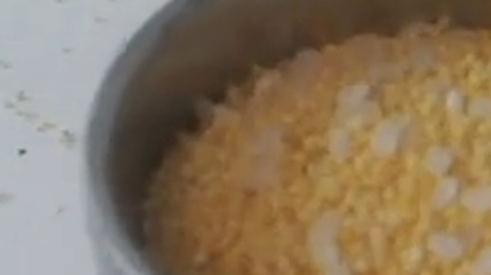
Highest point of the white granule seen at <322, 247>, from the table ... 68 millimeters.
